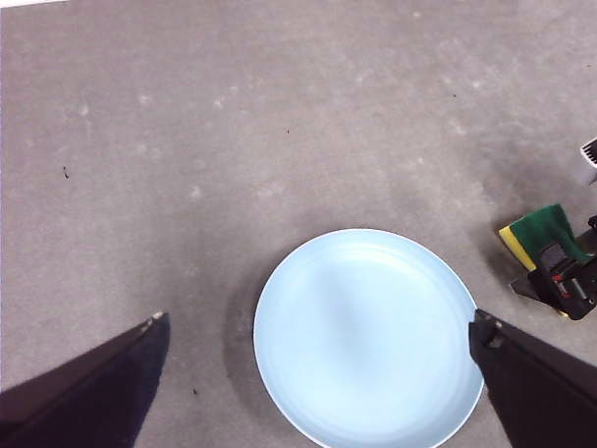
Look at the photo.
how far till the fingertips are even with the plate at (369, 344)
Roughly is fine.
23 cm

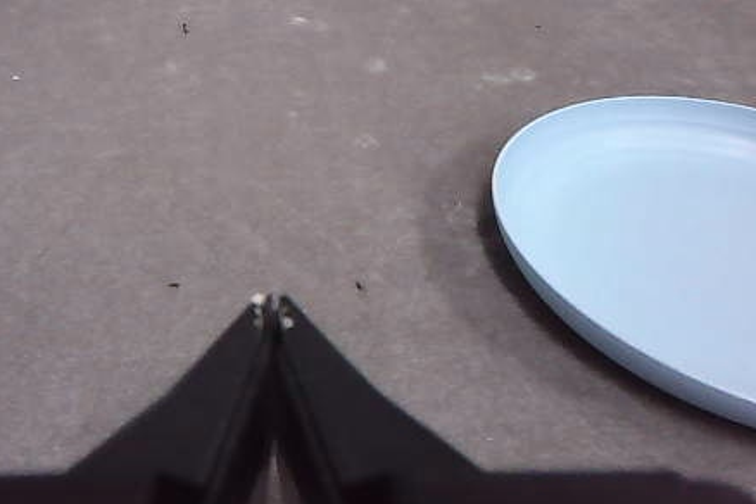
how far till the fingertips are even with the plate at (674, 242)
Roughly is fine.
18 cm

